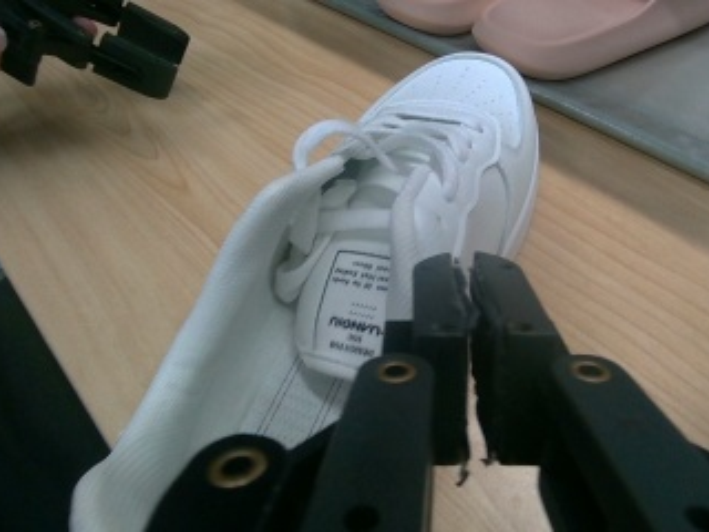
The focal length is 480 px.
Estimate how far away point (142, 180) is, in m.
0.293
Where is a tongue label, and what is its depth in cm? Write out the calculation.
Position in the image: (348, 326)
Edges: (345, 363), (360, 253)
Size in pixels = sqrt((360 - 345)^2 + (363 - 253)^2) = 111 px
Physical size: about 3.9 cm
Depth = focal length * physical size / size in pixels = 480 * 3.9 / 111 = 16.9 cm
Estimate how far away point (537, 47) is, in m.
0.309
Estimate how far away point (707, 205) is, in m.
0.260
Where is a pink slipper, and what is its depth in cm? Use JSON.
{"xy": [559, 38], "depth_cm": 30.9}
